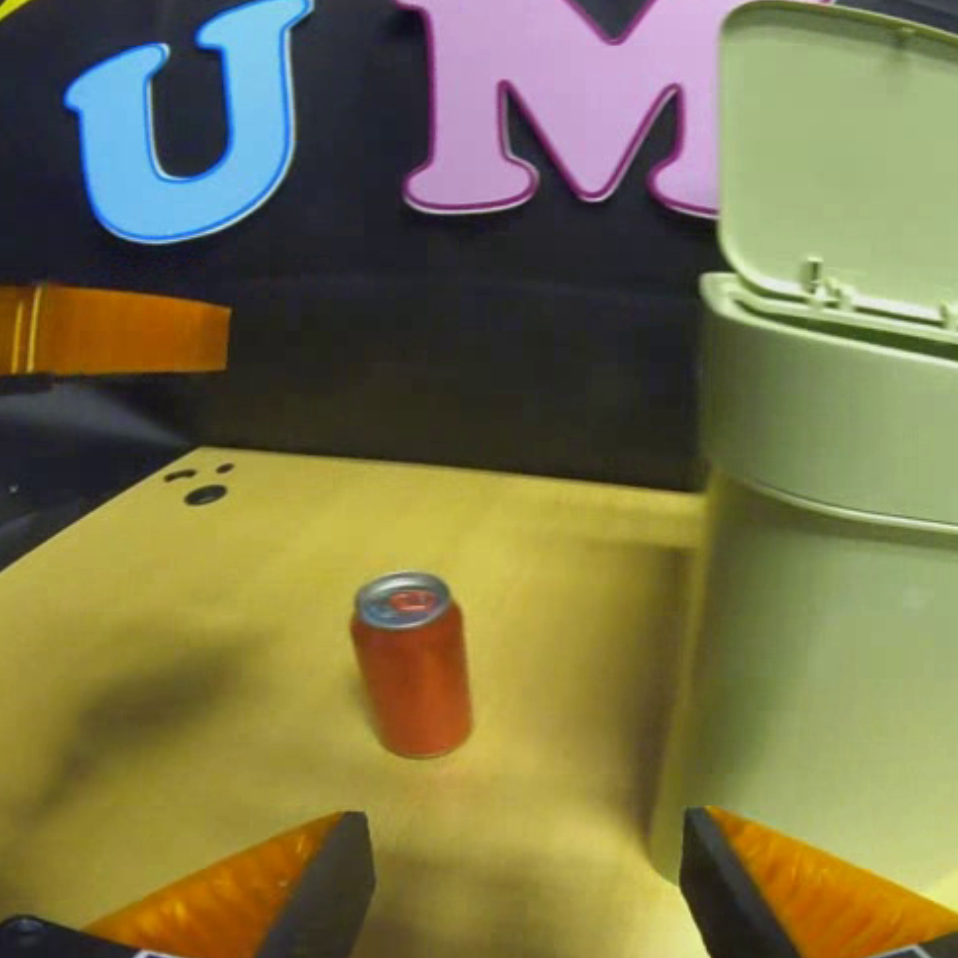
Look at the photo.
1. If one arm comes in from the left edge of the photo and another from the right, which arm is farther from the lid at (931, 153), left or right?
left
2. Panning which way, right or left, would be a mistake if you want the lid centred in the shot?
left
